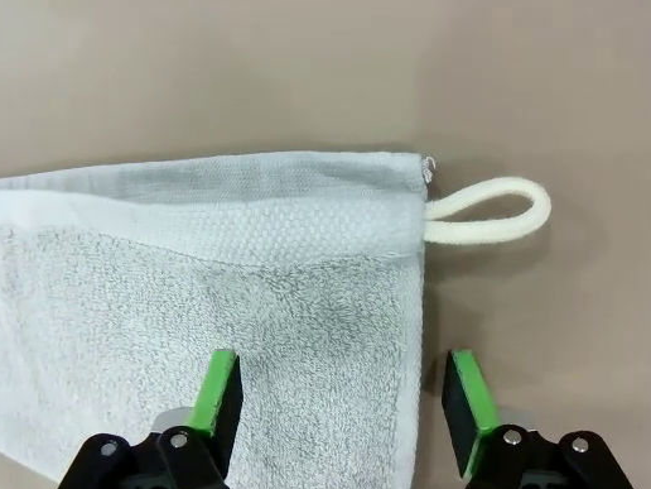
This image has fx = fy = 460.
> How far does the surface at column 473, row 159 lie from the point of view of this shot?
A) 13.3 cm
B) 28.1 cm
A) 13.3 cm
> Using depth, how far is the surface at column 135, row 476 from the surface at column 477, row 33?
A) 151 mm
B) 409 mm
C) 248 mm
A) 151 mm
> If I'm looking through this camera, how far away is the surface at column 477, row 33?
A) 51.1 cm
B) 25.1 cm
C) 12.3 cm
C) 12.3 cm
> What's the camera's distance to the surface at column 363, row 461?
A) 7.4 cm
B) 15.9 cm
B) 15.9 cm
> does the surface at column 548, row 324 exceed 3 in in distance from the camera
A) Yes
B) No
A) Yes
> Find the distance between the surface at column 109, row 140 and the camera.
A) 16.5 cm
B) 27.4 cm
A) 16.5 cm
